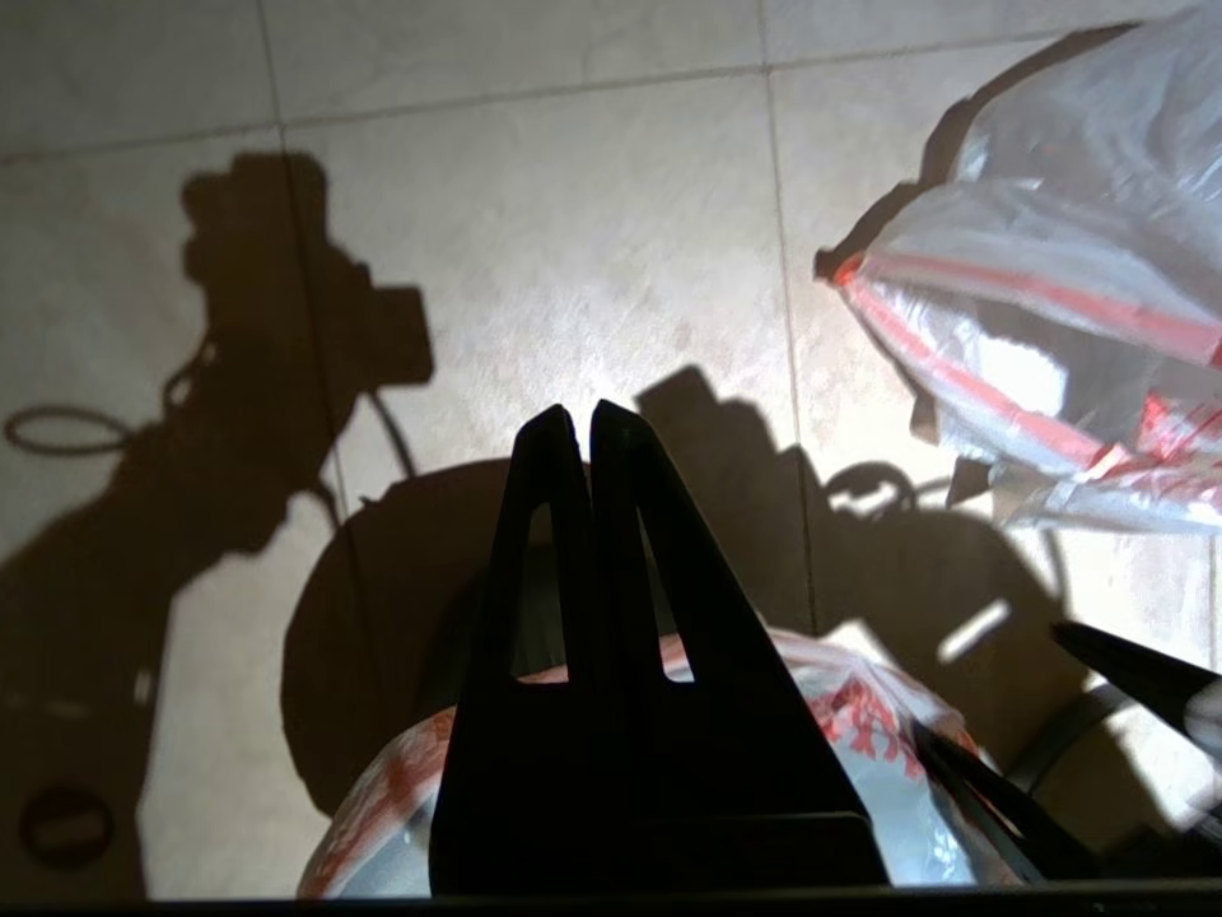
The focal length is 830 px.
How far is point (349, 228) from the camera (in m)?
0.521
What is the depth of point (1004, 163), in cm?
48.2
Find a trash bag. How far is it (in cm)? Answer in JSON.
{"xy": [1083, 291], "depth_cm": 41.1}
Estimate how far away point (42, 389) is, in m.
0.518
